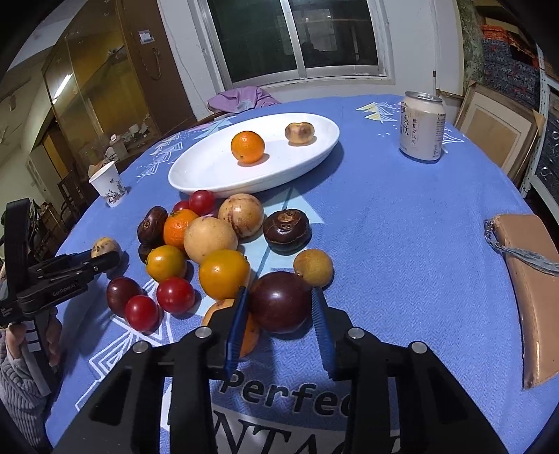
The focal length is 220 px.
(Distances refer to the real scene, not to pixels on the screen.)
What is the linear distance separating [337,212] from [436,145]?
18.0 centimetres

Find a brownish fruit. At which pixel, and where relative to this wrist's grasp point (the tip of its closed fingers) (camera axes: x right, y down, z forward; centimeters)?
(299, 133), offset (2.5, -18.9, 15.8)

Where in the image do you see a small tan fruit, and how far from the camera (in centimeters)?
(312, 267), 13.9 centimeters

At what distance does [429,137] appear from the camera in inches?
8.01

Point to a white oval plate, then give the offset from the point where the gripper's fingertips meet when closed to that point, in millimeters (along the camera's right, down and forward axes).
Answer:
[209, 167], offset (-116, -150, 192)

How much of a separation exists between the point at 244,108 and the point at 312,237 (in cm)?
107.0

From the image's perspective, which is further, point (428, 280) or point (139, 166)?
point (139, 166)

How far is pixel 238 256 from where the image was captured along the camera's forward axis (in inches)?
5.94

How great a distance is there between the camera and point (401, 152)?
0.849ft

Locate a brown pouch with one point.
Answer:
[531, 279]

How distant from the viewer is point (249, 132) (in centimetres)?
26.7

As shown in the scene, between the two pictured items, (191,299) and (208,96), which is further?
(208,96)

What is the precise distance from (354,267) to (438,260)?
0.240 ft

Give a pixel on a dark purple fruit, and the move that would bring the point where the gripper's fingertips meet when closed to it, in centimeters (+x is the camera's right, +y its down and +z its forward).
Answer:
(279,302), offset (-0.2, -0.3, -1.9)

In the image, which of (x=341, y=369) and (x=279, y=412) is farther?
(x=279, y=412)

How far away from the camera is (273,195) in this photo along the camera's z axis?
24.1 centimetres

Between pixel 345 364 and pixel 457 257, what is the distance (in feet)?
0.476

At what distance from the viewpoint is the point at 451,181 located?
0.645 ft

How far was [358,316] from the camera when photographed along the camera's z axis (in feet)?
0.421

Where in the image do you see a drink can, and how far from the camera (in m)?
[421,126], 0.199 m

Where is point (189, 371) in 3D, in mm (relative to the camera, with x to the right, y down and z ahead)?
(-29, 42, 54)

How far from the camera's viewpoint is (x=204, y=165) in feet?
1.089

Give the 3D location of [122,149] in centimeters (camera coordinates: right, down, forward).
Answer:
(-103.3, -57.8, 103.8)
